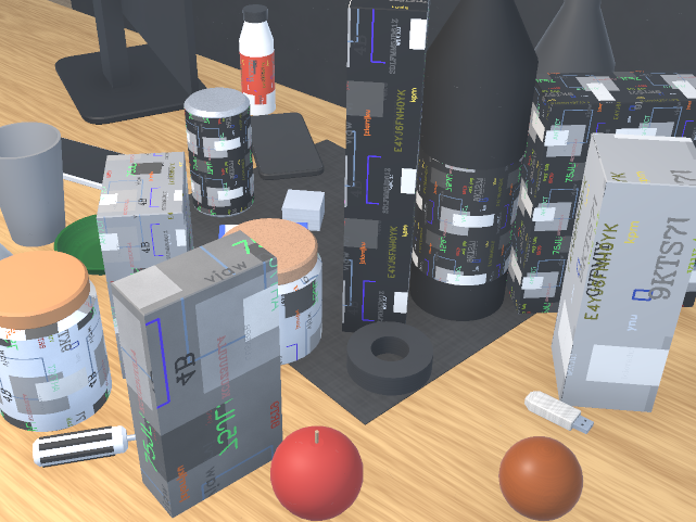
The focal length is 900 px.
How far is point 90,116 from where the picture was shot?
3.660 ft

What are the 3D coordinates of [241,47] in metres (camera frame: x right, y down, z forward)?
(-0.131, -0.264, 1.104)

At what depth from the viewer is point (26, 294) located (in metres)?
0.639

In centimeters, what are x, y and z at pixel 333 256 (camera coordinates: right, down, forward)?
(-1.4, -0.4, 88.9)

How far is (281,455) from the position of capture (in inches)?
23.93

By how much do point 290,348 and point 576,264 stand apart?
0.238 meters

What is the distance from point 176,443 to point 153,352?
0.083m

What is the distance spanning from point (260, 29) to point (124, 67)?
209 mm

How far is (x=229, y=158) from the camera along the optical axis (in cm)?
90.3

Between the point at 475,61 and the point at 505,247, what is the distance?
0.180m

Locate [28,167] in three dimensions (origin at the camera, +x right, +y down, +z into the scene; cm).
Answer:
(-30.0, -8.8, 83.5)

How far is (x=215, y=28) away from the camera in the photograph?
167.0 centimetres

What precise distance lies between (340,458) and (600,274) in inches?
8.98

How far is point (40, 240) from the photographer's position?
35.10 inches

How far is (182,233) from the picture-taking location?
26.25 inches

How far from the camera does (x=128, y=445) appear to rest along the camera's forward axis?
68.0 cm

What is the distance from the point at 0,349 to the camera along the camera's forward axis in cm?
63.8

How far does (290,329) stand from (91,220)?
0.943 feet
